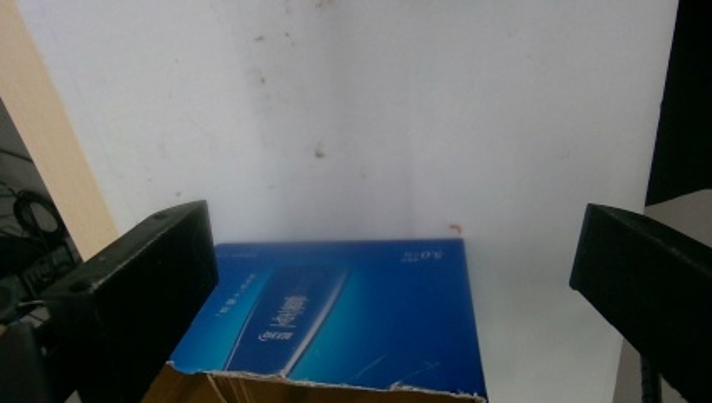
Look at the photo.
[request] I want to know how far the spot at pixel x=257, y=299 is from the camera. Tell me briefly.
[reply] The depth is 27.3cm.
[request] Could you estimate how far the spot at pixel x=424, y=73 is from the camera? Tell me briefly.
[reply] 27.5cm from the camera.
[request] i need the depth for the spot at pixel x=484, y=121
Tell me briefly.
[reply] 28.1cm or so.
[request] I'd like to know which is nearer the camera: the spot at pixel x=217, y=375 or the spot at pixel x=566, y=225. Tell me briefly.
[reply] The spot at pixel x=217, y=375 is nearer.
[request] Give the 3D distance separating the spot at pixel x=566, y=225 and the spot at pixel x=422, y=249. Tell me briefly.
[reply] About 12.1cm, straight-line.
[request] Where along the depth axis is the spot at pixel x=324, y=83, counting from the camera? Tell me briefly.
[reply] Approximately 29.2cm.
